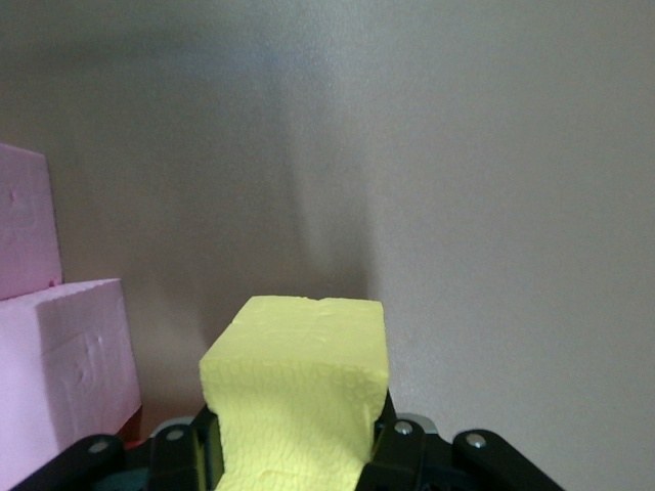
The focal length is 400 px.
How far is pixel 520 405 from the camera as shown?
0.203 m

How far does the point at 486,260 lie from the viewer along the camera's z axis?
196 mm

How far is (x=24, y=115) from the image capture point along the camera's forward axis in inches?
6.97

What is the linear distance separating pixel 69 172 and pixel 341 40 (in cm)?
14.0

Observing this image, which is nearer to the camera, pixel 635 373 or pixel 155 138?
pixel 155 138

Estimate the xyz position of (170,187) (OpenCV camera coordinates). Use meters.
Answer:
(-0.074, -0.028, 0.184)

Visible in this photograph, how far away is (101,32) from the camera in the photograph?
0.578ft

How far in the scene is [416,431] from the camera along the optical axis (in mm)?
113

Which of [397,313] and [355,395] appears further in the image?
[397,313]

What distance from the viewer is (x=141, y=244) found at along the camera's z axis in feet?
0.607

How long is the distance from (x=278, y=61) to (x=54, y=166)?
11.3cm

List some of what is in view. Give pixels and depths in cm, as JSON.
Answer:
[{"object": "matt pink block", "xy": [67, 373], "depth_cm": 13.7}]

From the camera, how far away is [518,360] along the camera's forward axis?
20.1cm

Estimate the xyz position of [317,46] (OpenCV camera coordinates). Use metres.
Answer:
(-0.006, -0.093, 0.182)

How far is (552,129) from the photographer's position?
7.56 inches

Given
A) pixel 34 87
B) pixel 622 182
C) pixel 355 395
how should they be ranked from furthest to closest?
pixel 622 182 → pixel 34 87 → pixel 355 395

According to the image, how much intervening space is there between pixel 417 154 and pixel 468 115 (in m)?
0.031

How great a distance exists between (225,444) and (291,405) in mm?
27
